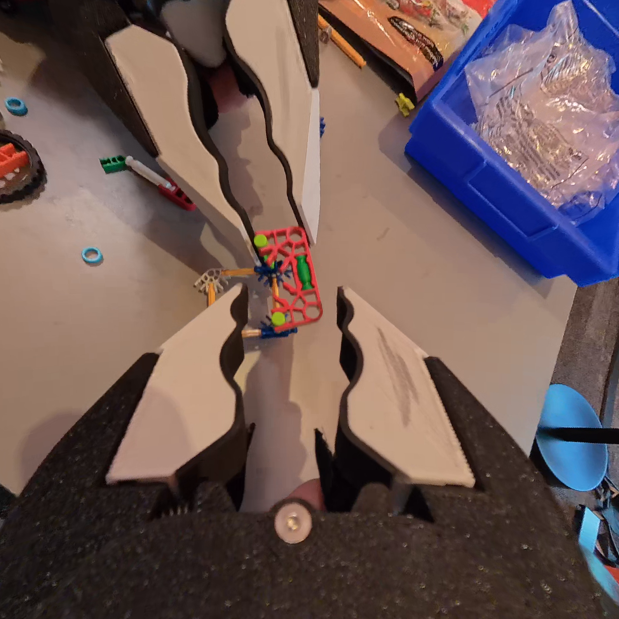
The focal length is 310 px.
**Give the depth of the blue bin at (487, 176) relative to the camera. Give it in cm. Answer in a sentence.**
That's 25.9cm.

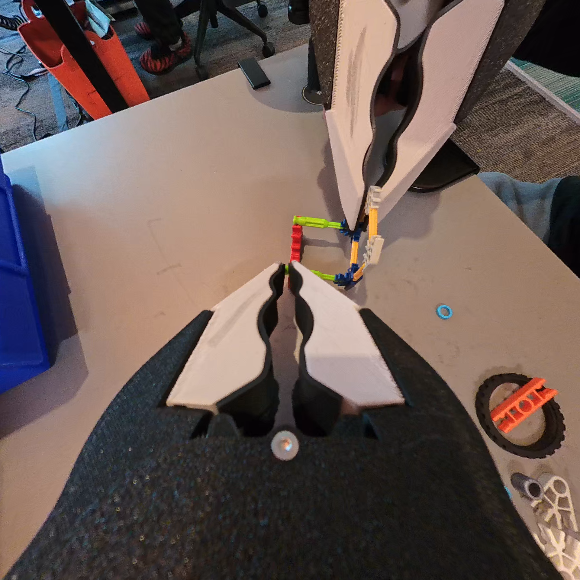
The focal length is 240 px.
**Give the depth of the grey table at (188, 188) relative to the camera. Give it in cm. Answer in a sentence.**
That's 21.1cm.

